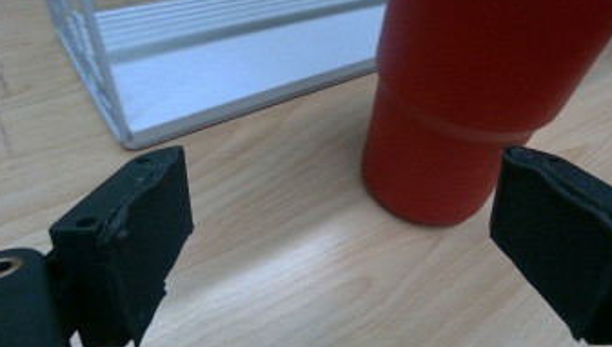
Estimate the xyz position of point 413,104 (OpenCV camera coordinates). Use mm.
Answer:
(45, -29, 166)

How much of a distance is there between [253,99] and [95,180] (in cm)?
10.6

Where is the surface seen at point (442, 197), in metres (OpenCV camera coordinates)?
(0.068, 0.012, 0.193)

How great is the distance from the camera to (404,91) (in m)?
0.167

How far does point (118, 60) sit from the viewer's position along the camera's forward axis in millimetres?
274

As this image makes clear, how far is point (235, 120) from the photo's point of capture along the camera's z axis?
0.847 ft

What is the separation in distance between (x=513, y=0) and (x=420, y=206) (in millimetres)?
106

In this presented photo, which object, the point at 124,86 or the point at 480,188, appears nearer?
the point at 480,188

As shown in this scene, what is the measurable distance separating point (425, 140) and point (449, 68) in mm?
37

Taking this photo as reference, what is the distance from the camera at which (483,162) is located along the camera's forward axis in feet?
0.580

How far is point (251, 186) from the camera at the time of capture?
0.221m

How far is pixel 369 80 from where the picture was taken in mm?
308

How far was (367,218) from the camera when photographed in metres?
0.212

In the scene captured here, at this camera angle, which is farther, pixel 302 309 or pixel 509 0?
pixel 302 309

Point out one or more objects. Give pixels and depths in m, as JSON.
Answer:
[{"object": "cup", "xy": [493, 77], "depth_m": 0.143}, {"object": "basket", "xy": [113, 97], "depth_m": 0.212}]

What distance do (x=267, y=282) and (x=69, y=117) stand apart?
16.8cm

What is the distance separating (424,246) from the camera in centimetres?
20.3

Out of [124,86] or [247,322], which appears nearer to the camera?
[247,322]
